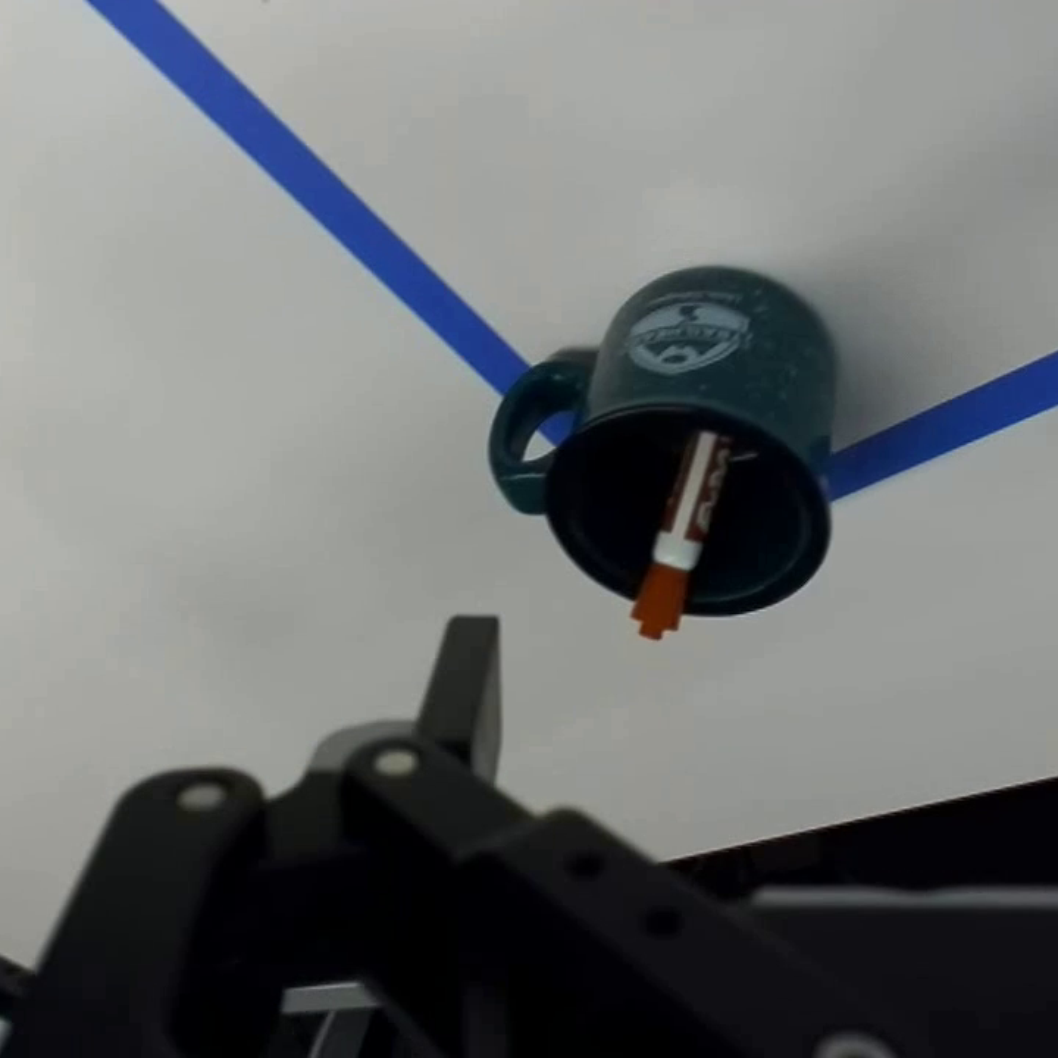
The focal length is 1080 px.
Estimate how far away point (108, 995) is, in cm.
8.3
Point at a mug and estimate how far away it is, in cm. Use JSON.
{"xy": [716, 357], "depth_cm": 36.9}
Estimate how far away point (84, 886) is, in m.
0.10
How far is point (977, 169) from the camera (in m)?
0.37
